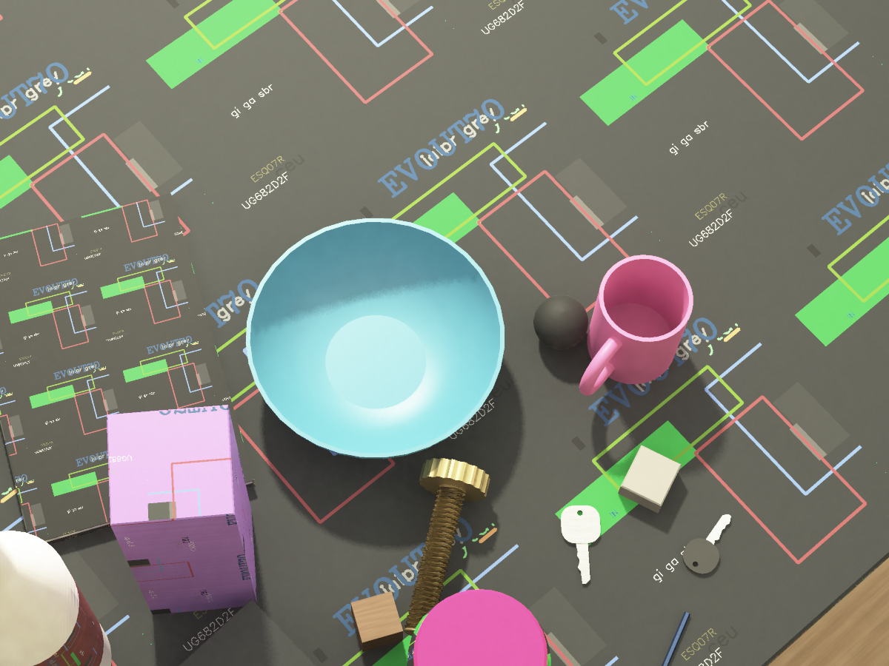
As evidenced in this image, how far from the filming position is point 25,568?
108.0cm

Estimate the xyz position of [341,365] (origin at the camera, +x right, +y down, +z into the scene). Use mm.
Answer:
(-74, 23, 1374)

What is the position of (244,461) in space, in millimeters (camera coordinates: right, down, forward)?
(-141, 91, 1336)

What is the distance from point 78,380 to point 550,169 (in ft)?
1.27

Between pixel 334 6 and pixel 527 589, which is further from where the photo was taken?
pixel 334 6

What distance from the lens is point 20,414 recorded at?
4.408 feet

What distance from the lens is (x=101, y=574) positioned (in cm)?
131.4

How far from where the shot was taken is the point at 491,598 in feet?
3.86

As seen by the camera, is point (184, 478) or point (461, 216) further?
point (461, 216)

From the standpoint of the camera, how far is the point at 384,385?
1.37m

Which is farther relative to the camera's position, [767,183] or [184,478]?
[767,183]

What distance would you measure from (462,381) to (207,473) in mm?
291

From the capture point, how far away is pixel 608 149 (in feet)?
4.76

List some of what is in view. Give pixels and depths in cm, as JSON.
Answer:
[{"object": "key", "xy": [581, 533], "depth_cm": 133.2}, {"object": "box", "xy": [181, 508], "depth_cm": 110.7}]

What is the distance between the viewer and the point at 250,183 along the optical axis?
143.1 centimetres

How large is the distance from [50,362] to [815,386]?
1.820 feet

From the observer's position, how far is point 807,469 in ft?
4.46

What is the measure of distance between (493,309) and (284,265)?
6.02 inches
